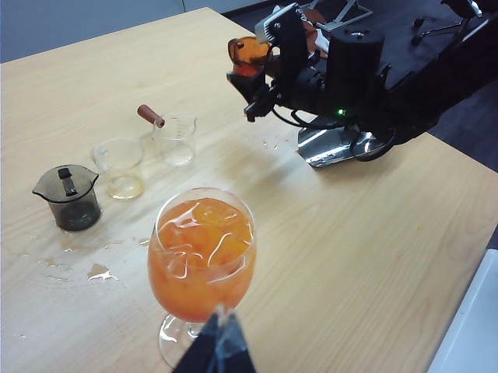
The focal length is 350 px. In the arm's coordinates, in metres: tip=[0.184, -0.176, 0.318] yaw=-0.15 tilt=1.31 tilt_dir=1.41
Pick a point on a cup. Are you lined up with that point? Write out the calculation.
Cup: at (118, 157)
Where the gripper would land if lowered straight down: below the image
Gap right in the image ≈ -0.169 m
Gap up in the image ≈ 0.334 m
Image right, in the arm's axes = (cos(yaw), sin(yaw)) = (cos(-0.15), sin(-0.15)) = (0.989, -0.149)
Image up, in the arm's axes = (-sin(yaw), cos(yaw)) = (0.149, 0.989)
Move = gap right × image right + gap up × image up = -0.169 × (0.989, -0.149) + 0.334 × (0.149, 0.989) = (-0.117, 0.356) m
Goal = tip + move = (0.184, -0.176) + (-0.117, 0.356) = (0.067, 0.180) m
Distance to move = √((-0.117)² + 0.356²) = 0.375 m
Lined up (within 0.02 m)? 0.375 ≥ 0.02, so no
